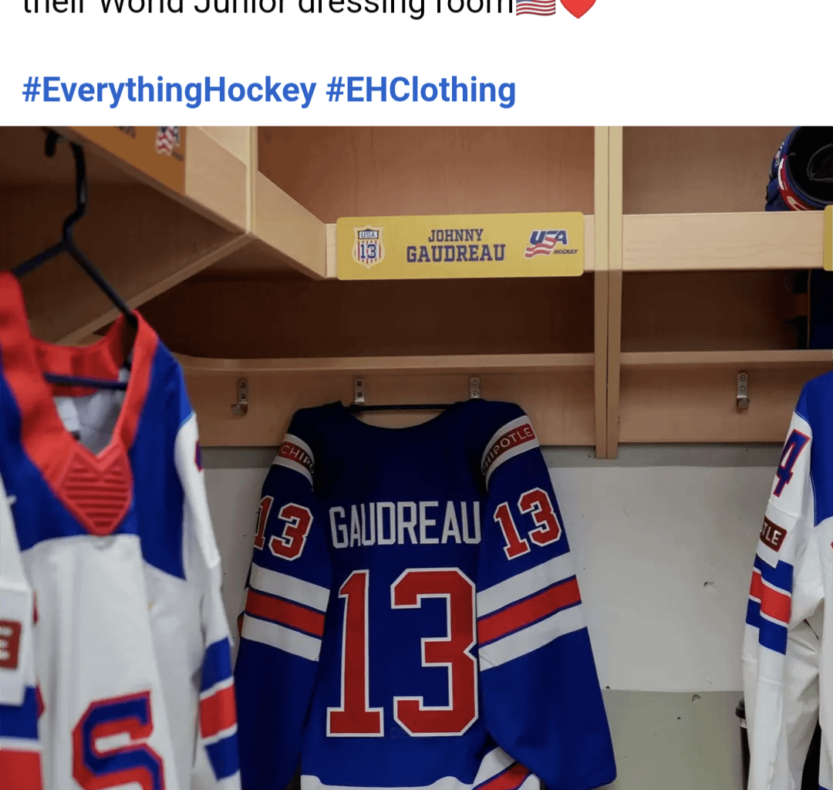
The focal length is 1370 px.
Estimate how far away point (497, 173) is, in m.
2.072
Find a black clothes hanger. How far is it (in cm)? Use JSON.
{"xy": [80, 259], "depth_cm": 138.6}
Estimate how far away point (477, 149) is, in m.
2.078
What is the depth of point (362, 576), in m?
1.983
